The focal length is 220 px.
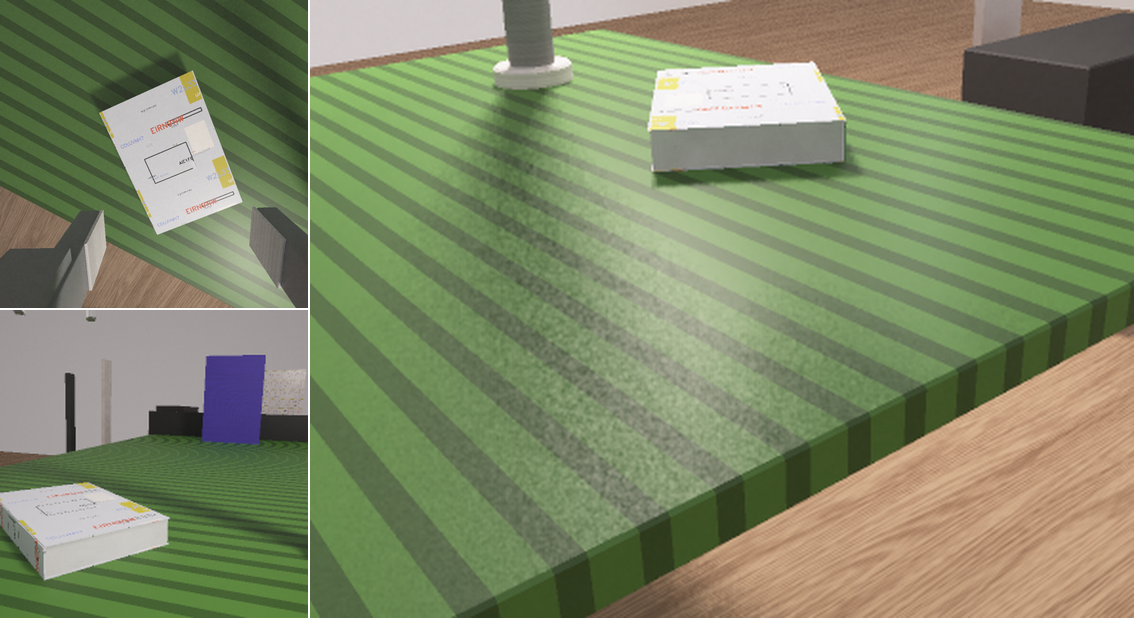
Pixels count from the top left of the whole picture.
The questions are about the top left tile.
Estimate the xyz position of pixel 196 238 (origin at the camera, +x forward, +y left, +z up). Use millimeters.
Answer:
(435, -82, -164)

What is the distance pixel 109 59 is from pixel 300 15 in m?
0.308

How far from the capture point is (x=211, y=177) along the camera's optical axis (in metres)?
0.373

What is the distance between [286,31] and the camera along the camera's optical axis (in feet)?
1.173

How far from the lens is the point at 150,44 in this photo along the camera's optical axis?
1.192 ft

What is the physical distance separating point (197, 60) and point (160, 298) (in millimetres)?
1305

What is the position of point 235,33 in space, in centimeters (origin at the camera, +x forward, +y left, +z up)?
(35.9, -12.9, 19.2)

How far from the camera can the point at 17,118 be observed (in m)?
0.390

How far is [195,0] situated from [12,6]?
28.7 cm

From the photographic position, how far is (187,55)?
0.366m

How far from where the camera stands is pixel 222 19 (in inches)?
13.97

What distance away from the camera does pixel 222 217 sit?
1.395 ft

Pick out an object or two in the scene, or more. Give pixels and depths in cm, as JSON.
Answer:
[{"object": "book", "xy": [172, 153], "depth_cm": 36.5}]

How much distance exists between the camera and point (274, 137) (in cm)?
39.3

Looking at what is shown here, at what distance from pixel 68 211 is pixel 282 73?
0.449 meters
